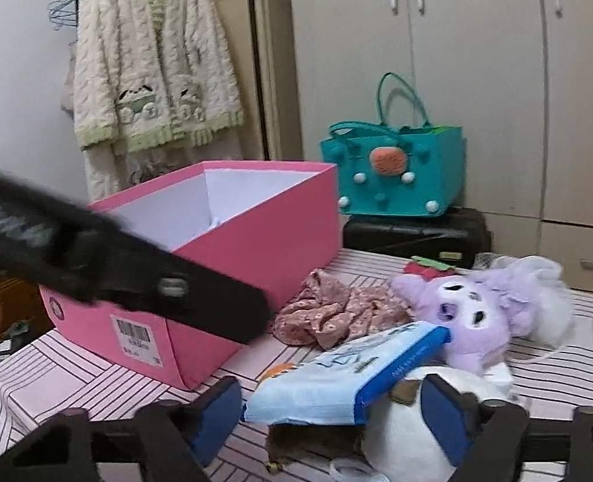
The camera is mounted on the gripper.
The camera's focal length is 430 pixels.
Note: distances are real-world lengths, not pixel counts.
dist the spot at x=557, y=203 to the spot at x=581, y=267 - 191 mm
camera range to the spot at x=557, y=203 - 962 mm
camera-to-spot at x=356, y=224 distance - 1035 mm
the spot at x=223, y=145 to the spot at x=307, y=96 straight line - 380 mm
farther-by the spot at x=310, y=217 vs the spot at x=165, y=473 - 379 mm
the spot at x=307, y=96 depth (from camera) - 1213 mm
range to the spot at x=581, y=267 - 974 mm
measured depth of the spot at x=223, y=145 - 1452 mm
